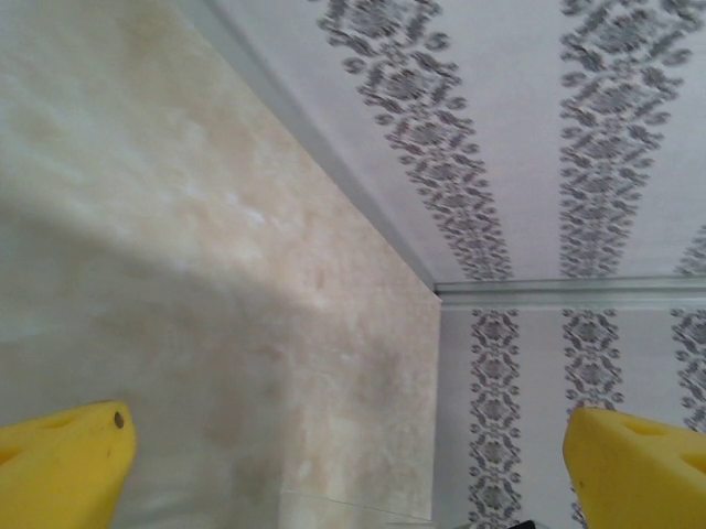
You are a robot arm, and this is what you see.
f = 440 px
Is point column 147, row 231 further back in the scene than point column 517, row 289?
=> no
what is distance of point column 171, row 451 to the camera
Tell me briefly.
=> Around 191 millimetres.
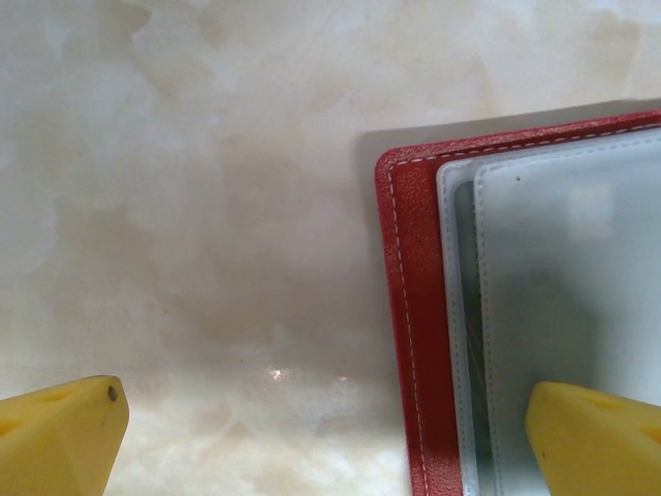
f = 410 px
what is distance of point column 574, row 310 to the camera
Tell me briefly.
=> Around 87 millimetres.
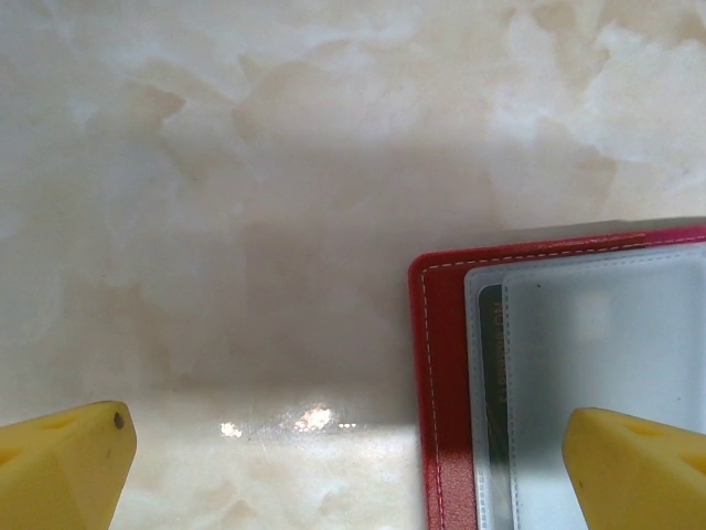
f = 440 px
what is distance of point column 334, row 506 to the camera
Tell me briefly.
=> Around 119 millimetres.
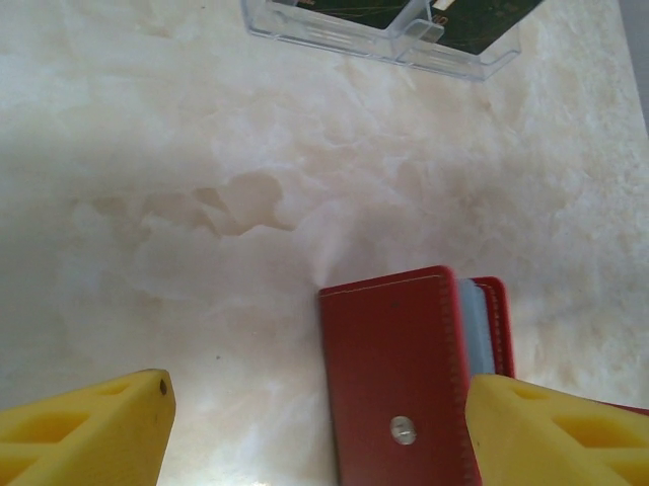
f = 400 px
what is distance of point column 530, row 209 to the camera
Tell me briefly.
=> Around 308 millimetres.
